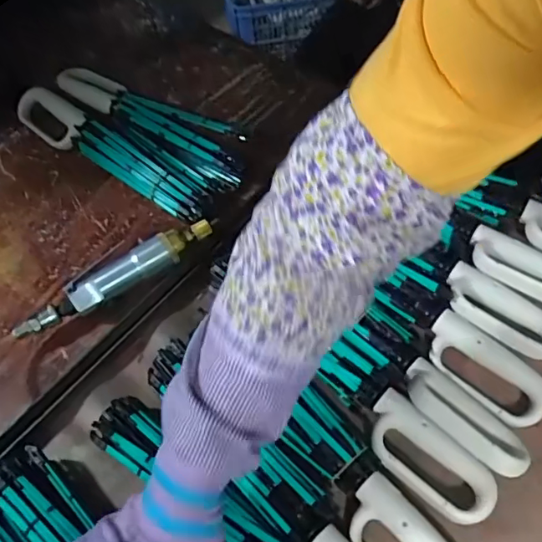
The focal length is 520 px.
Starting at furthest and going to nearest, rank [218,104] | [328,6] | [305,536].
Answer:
[328,6] → [218,104] → [305,536]

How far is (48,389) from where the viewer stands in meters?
0.536

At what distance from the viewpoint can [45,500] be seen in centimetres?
45.0

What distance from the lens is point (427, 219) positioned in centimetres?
29.0

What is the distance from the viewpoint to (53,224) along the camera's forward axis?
2.162 feet

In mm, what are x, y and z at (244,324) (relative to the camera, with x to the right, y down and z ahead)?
(-17, 36, 344)

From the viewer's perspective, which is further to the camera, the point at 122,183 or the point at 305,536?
the point at 122,183

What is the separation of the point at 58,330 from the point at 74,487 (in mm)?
168

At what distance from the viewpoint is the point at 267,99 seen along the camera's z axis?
75.1 centimetres

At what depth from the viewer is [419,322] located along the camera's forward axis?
0.552 m

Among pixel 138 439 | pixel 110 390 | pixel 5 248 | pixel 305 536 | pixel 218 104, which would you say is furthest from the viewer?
pixel 218 104

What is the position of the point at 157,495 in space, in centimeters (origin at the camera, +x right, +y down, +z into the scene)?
(-8.3, 16.5, 37.9)

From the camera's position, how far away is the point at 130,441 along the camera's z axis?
18.77 inches

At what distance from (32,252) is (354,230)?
19.17 inches

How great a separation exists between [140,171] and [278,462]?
0.391 m

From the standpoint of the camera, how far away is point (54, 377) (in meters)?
0.548

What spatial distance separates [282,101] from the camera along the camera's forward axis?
743 millimetres

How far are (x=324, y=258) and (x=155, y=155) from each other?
0.446 metres

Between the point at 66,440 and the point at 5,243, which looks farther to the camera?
the point at 5,243

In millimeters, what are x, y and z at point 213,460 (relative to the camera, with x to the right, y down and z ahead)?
(-40, 132, 361)

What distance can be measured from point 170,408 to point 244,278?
0.387ft

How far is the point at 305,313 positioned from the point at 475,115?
158 mm
